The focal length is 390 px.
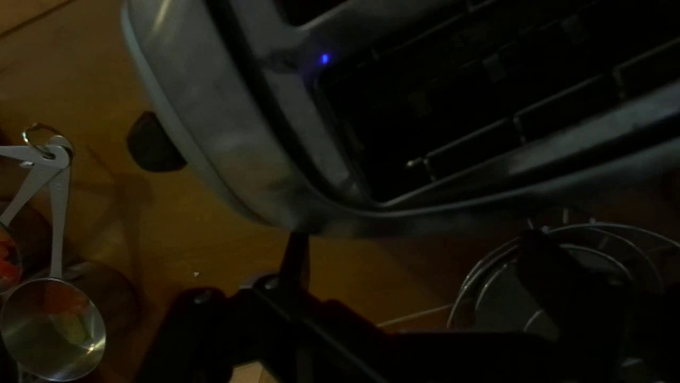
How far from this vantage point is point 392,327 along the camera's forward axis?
32.0 cm

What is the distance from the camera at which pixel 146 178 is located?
30.2 centimetres

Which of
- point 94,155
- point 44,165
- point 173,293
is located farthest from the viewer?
point 173,293

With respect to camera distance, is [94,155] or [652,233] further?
[94,155]

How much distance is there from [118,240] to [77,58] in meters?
0.141

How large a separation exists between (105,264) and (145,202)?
0.071 metres

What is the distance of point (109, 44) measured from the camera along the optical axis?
27.4cm

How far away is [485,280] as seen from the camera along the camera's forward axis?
29.6cm

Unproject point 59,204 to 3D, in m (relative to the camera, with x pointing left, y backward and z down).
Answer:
(0.200, -0.277, 0.007)

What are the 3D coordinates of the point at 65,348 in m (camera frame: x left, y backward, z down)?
(0.237, -0.335, 0.132)

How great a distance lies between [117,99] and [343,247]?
7.87 inches

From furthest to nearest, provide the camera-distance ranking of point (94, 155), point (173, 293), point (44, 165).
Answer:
point (173, 293) → point (94, 155) → point (44, 165)

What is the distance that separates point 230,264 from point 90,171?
0.130 m

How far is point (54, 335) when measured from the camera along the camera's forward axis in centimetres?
33.6

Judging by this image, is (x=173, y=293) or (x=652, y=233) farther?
(x=173, y=293)

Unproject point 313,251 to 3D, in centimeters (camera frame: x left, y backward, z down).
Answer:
(2.2, -30.6, 4.5)

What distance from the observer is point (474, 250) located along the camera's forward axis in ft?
0.962

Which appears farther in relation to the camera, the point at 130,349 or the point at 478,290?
the point at 130,349

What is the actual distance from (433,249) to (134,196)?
23.7 centimetres

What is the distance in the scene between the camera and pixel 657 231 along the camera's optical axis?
275mm

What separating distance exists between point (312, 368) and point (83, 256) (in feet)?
1.024

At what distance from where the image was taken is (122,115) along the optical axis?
289 millimetres

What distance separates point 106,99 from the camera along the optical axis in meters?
0.286
